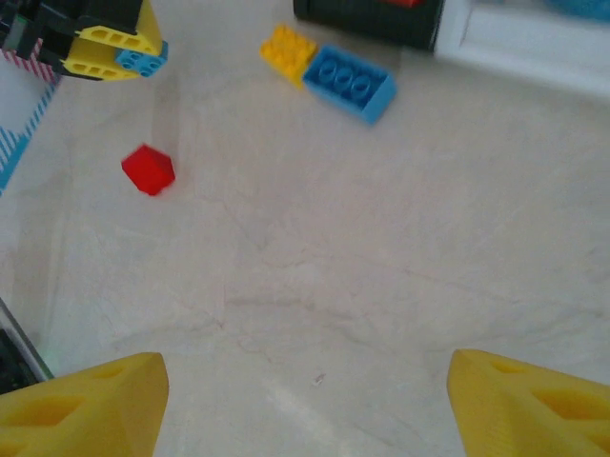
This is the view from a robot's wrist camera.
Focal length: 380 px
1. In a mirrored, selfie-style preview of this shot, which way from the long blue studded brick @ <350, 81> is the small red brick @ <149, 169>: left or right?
Right
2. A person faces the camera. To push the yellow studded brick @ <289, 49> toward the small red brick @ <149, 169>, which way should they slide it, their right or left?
Right
